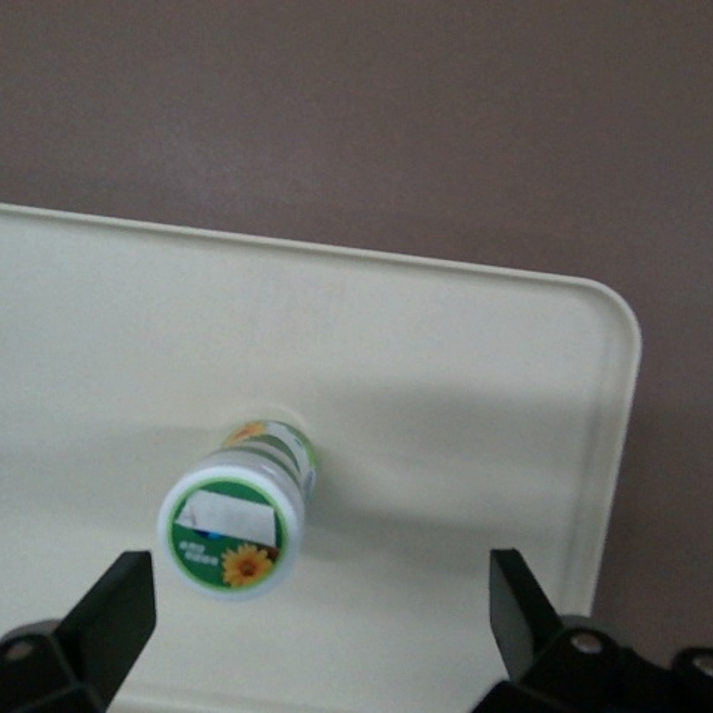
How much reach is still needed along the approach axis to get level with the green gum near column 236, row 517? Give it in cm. 5.8 cm
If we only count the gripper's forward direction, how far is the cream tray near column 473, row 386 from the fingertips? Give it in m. 0.143 m
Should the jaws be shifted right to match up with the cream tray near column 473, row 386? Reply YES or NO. YES
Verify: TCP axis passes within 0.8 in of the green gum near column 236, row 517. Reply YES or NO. NO
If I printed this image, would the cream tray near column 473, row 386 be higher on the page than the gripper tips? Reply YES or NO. YES
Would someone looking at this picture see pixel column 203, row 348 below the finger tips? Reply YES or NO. NO
